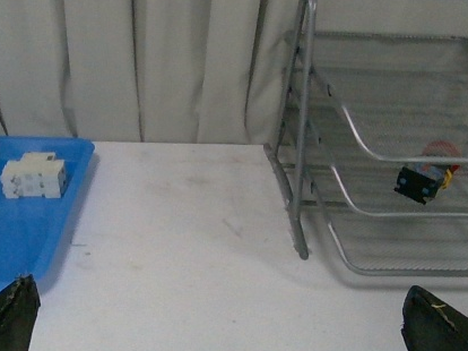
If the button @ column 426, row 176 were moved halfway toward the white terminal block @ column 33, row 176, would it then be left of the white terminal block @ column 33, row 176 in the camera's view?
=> No
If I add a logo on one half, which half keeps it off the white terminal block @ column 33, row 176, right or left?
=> Right
